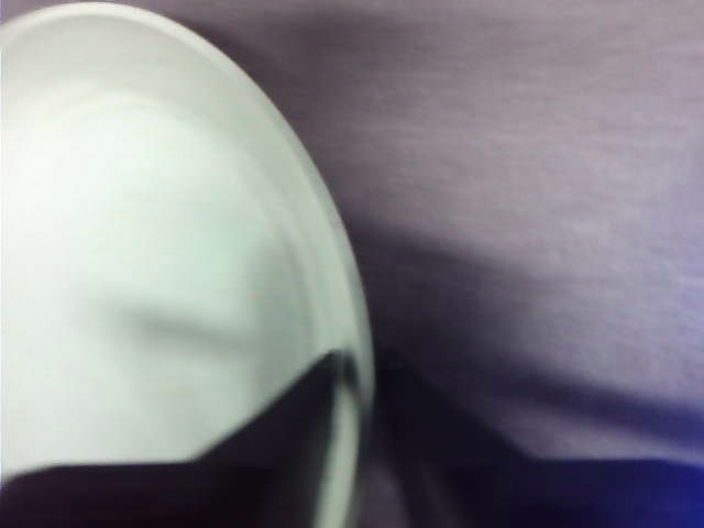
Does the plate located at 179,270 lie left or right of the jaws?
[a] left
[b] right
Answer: a
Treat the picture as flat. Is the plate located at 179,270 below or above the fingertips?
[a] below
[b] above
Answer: b
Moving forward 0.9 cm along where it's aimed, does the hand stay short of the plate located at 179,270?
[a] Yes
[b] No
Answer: a
